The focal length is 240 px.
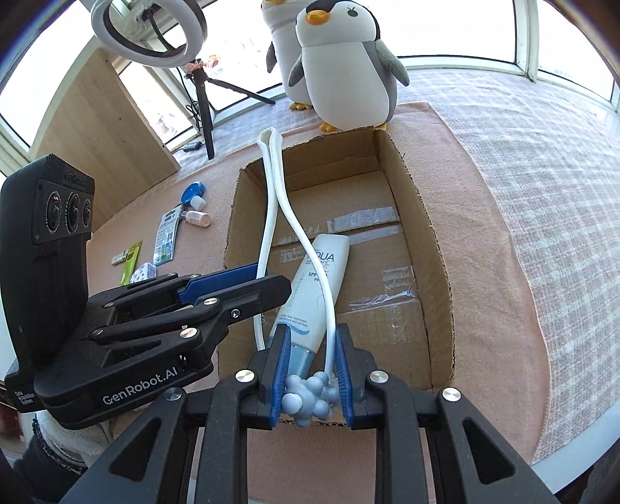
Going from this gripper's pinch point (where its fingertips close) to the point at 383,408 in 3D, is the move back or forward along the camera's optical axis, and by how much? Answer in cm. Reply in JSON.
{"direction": "back", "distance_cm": 6.4}

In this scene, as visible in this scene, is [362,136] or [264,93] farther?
[264,93]

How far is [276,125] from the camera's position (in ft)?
1.315

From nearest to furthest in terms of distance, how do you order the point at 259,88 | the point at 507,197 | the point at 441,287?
the point at 441,287 → the point at 507,197 → the point at 259,88

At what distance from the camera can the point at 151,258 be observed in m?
0.369

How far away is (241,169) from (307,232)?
0.108 metres

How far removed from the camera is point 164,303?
0.421ft

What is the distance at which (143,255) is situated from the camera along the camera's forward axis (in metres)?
0.385

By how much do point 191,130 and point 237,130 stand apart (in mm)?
194

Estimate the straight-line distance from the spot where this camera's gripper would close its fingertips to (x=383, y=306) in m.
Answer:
0.097

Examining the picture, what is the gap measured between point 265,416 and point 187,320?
0.171 ft

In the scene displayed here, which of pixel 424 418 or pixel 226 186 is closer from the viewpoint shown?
pixel 424 418

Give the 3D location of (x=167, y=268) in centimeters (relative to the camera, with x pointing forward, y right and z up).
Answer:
(33.7, -23.2, 0.0)

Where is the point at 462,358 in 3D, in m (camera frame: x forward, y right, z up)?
(0.165, 0.129, -0.077)

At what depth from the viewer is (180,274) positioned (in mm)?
319

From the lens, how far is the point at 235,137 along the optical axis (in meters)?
0.438

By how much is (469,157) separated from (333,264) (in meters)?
0.234

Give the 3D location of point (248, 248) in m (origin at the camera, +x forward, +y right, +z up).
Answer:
(0.247, -0.066, 0.022)

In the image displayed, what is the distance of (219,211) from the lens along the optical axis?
0.341 metres

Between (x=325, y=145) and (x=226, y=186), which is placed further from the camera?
(x=226, y=186)

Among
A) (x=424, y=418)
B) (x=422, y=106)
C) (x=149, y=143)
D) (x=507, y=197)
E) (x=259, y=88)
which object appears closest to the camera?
(x=424, y=418)

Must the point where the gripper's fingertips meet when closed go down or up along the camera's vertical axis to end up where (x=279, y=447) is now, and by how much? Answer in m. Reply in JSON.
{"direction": "down", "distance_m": 0.138}

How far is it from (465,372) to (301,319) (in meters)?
0.151

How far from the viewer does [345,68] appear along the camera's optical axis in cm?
21.1

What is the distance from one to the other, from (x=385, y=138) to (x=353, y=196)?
0.077 meters

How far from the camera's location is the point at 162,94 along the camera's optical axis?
14.65 inches

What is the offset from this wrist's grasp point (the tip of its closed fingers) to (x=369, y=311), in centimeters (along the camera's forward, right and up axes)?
(7.6, 5.0, -0.2)
